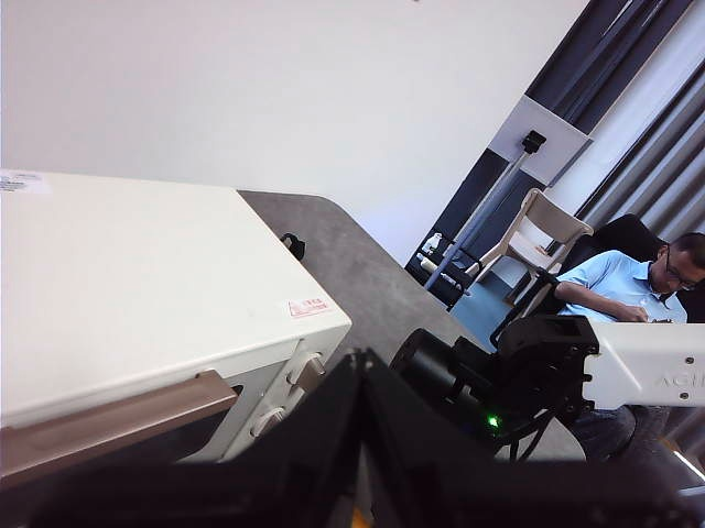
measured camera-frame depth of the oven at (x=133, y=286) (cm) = 32.7
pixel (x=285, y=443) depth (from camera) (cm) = 8.3
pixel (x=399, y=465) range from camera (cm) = 7.8
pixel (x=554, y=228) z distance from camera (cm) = 270.2
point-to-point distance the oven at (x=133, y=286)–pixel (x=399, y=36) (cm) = 82.7
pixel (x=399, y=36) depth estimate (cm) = 97.8
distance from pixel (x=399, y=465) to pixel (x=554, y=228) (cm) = 283.0
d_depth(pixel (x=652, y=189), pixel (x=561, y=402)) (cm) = 249.6
